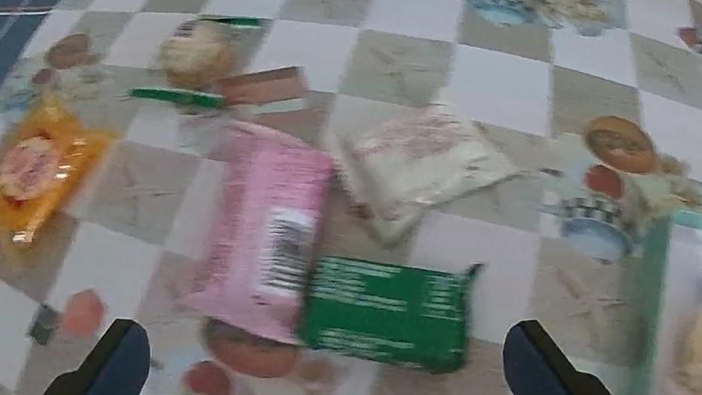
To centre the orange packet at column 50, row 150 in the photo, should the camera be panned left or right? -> left
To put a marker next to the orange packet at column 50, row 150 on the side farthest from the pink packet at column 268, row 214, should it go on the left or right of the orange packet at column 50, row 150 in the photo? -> left
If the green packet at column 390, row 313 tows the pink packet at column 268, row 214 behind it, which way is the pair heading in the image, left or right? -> right
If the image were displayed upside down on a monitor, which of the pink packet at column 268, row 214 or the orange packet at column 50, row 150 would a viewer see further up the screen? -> the pink packet
